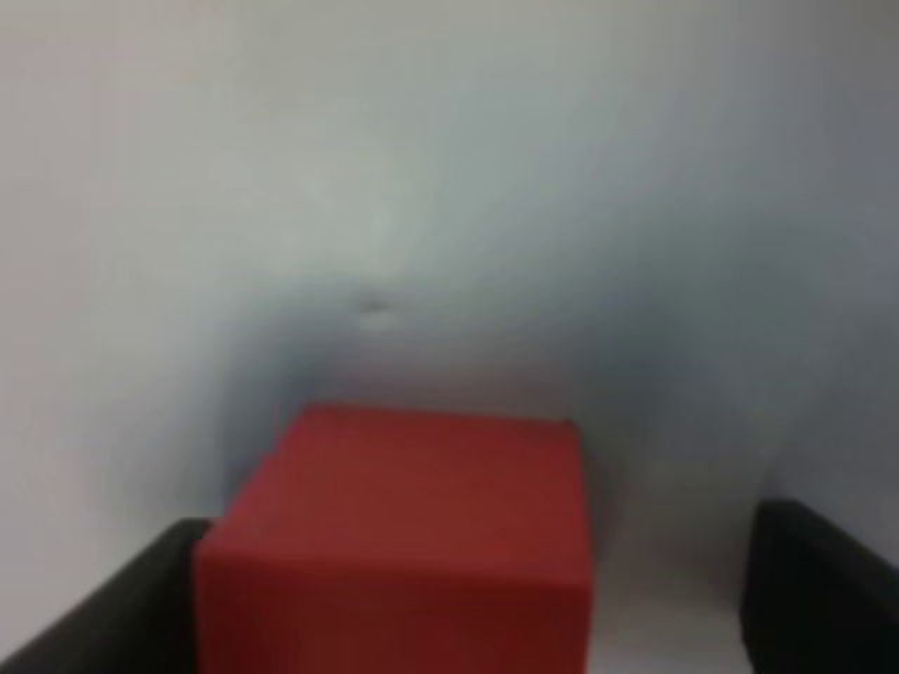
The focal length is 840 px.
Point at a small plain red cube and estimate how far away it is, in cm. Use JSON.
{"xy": [398, 541], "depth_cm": 8.9}
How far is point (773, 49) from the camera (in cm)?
9.9
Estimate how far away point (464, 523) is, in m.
0.092
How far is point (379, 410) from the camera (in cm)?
11.6
